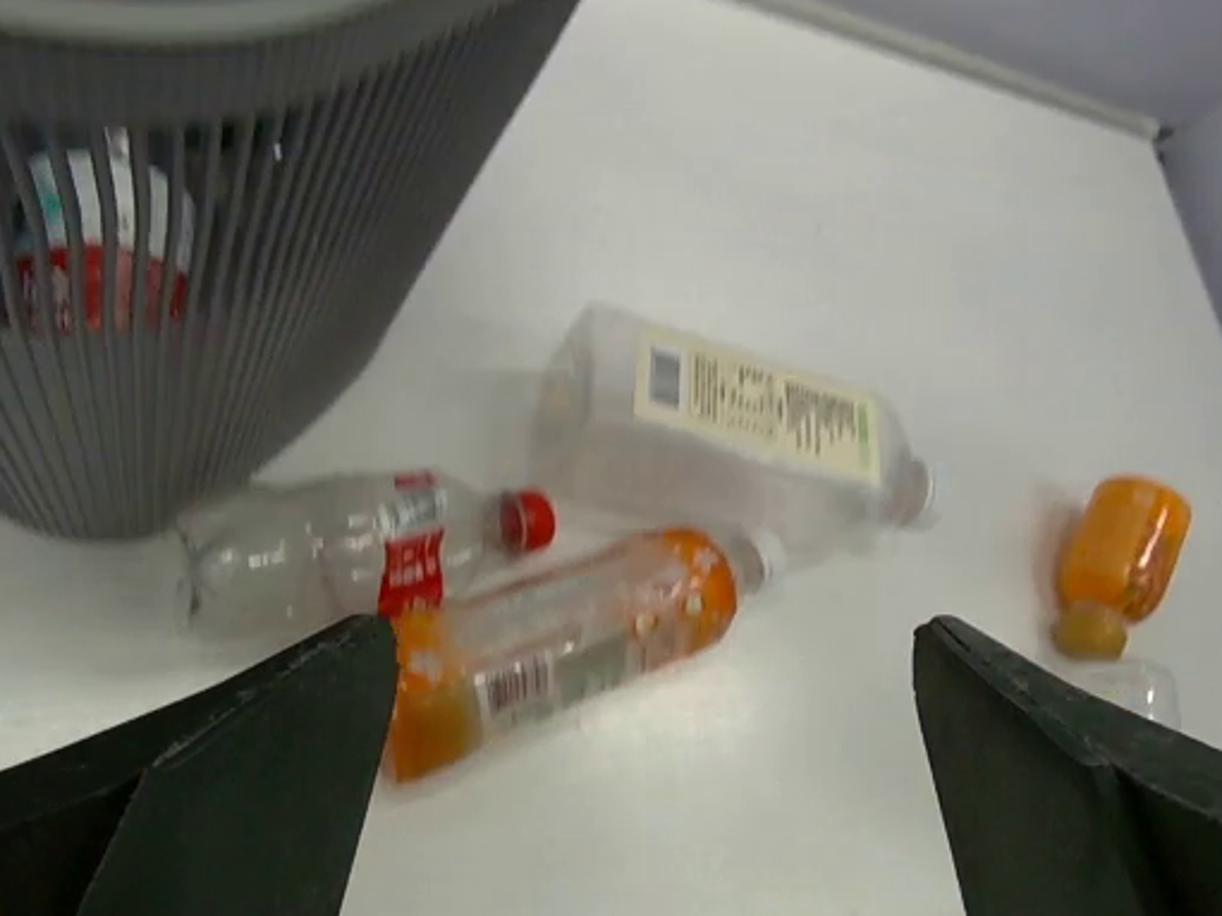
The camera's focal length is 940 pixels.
Compare the depth of the orange-labelled plastic bottle seen at 1117,565 and the barcode label seen at 666,381; which is closer to the camera?
[1] the barcode label
[2] the orange-labelled plastic bottle
1
What distance separates the orange-labelled plastic bottle seen at 1117,565 from the barcode label seen at 666,381?
[1] 33 centimeters
[2] 70 centimeters
1
